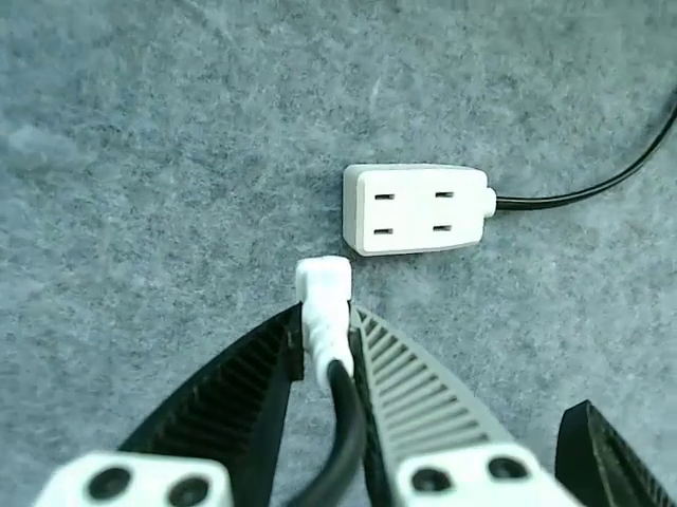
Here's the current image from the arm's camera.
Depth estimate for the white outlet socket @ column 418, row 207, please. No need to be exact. About 17 cm.
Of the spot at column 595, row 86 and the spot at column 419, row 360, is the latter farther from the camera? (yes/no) No.
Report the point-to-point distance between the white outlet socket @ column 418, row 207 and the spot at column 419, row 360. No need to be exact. About 8 cm.
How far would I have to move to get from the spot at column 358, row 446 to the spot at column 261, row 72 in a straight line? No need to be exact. About 13 cm.
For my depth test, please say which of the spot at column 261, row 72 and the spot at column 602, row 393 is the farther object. The spot at column 602, row 393.
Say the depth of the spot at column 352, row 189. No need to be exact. About 17 cm.
